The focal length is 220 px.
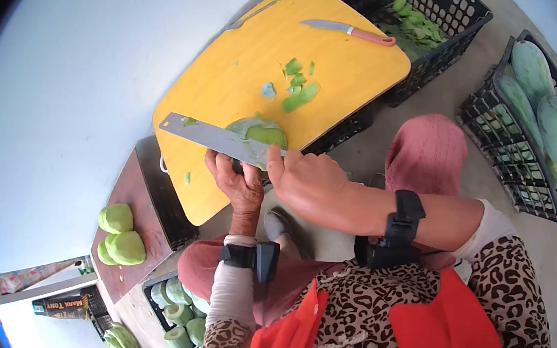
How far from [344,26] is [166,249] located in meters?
0.746

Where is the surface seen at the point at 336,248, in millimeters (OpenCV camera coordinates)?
(190, 244, 664)

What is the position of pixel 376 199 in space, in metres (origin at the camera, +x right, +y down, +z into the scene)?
(0.107, 0.027, 0.218)

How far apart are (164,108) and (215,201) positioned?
343 mm

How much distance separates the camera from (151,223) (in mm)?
604

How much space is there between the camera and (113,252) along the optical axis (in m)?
0.552

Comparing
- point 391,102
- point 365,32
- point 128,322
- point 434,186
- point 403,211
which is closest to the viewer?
point 403,211

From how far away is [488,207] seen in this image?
158 millimetres

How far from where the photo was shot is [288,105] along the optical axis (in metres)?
0.397

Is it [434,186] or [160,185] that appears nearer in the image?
[434,186]

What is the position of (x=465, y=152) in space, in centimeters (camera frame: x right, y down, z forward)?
(29.5, -4.1, 24.7)

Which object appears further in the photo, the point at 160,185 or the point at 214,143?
the point at 160,185

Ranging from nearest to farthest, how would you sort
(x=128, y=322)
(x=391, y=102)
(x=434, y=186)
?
(x=434, y=186) < (x=391, y=102) < (x=128, y=322)

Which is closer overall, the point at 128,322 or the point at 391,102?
the point at 391,102

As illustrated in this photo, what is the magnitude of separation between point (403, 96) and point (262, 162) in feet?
1.726

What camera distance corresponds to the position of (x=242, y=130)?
333 mm

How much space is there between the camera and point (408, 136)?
0.290m

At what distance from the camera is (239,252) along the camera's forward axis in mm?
327

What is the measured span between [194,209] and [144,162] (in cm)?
38.9

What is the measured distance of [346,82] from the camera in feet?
1.165

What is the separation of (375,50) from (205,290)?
54.7cm

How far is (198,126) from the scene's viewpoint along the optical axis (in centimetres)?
33.8

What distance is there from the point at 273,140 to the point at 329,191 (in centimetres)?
15.7
